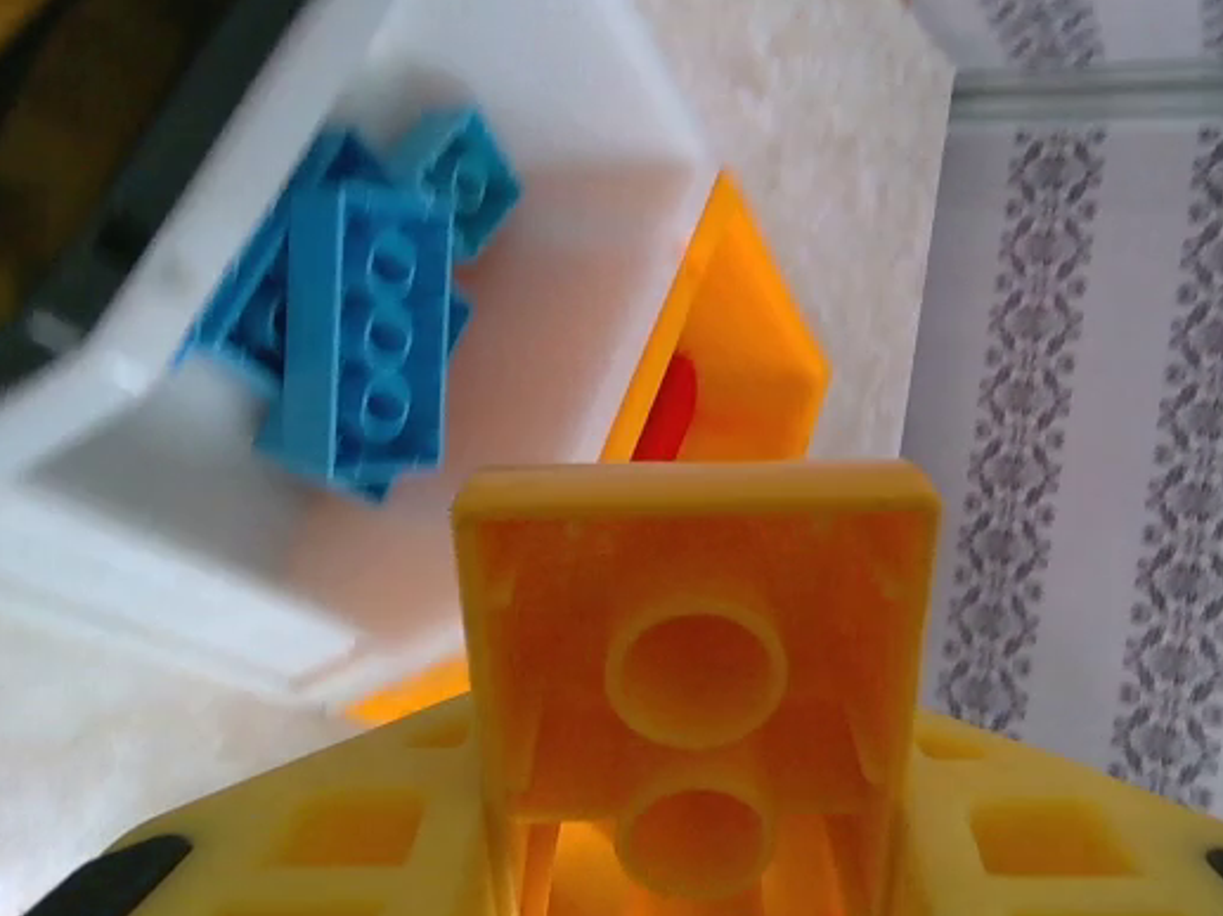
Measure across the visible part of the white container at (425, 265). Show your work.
True span ≈ 18.3 cm
Opposite edges: (122, 642), (633, 8)
Apparent span = √((633 - 122)² + (642 - 8)²) = 814 px
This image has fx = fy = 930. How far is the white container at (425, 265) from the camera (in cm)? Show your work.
Depth = focal length · true span / apparent span = 930 · 18.3 / 814 = 20.9 cm
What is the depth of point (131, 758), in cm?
22.4
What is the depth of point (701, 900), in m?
0.075
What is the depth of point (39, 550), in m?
0.158
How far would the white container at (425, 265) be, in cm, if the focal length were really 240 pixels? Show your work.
Depth = focal length · true span / apparent span = 240 · 18.3 / 814 = 5.4 cm
